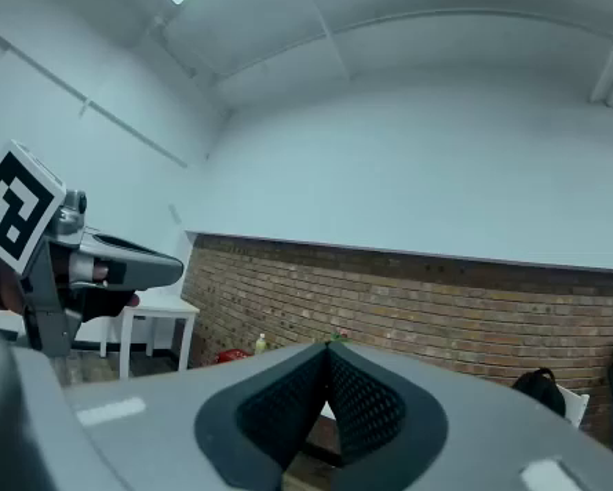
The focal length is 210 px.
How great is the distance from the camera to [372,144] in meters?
1.313

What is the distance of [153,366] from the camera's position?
1.762 m

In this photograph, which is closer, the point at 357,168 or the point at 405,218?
the point at 405,218

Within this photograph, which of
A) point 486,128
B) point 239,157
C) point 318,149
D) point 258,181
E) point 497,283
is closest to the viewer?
point 497,283

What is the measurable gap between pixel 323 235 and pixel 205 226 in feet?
4.249

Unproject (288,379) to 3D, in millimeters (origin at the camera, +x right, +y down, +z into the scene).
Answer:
(-8, 56, 78)

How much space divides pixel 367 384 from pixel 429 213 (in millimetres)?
1165

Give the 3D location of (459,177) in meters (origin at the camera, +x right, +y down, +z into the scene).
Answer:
(0.863, -0.394, 0.970)

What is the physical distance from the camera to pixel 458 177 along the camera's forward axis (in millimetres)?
974

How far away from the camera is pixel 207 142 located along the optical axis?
7.743ft

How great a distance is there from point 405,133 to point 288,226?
3.411ft

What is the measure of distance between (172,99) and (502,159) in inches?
119.76

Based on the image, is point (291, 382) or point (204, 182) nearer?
point (291, 382)

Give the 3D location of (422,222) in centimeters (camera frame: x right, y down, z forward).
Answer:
(62.6, -12.5, 102.3)

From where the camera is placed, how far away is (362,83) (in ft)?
5.000

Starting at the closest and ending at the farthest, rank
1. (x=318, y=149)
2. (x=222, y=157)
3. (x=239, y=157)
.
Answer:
(x=318, y=149), (x=239, y=157), (x=222, y=157)

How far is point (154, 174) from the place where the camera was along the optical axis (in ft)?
6.286

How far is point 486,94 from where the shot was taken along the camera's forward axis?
958 millimetres

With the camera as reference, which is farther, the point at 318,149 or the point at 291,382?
the point at 318,149

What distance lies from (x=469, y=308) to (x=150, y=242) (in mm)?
2744

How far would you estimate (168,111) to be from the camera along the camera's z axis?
6.142 feet

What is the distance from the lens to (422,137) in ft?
3.740

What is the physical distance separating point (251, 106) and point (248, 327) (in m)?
2.475
